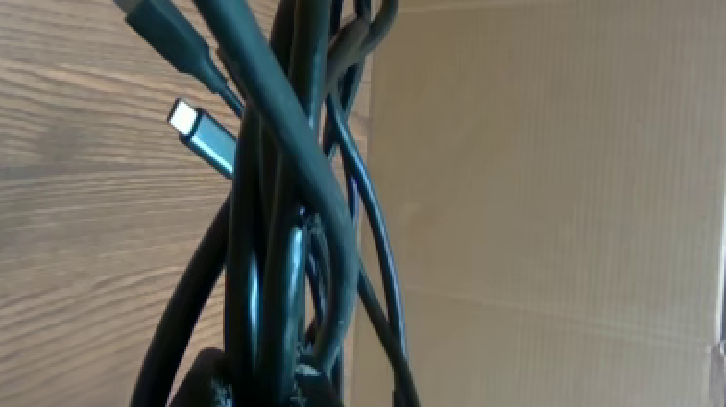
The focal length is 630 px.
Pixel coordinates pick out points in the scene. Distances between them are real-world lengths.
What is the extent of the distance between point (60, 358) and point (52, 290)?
5.4 centimetres

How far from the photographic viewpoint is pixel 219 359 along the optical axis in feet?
0.29

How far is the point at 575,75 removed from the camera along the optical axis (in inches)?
30.77

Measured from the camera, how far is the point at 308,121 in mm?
84

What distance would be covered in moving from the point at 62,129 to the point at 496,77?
559mm

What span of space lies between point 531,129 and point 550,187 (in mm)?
74

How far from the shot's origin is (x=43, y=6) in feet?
1.32

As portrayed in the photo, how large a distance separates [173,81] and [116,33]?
0.249ft

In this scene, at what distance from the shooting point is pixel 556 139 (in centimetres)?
79.4

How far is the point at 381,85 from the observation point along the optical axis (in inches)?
34.83

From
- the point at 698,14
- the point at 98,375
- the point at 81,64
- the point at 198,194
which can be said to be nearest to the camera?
the point at 81,64

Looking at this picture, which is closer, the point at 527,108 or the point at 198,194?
the point at 198,194

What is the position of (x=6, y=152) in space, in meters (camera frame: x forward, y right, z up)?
(0.388, -0.239, 0.034)

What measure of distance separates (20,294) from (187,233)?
178 millimetres

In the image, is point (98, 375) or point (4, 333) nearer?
point (4, 333)

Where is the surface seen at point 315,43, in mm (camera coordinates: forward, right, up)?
(91, -7, 24)

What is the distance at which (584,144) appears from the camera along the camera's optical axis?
2.565 ft

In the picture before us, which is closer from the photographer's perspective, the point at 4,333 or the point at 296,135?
the point at 296,135

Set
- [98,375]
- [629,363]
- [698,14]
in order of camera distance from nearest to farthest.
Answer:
[98,375], [698,14], [629,363]

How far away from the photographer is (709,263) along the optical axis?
0.74m

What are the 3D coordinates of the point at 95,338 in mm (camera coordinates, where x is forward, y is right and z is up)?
(479, -213, -108)

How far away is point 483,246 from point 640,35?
30.9cm

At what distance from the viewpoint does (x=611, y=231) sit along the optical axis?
2.549ft
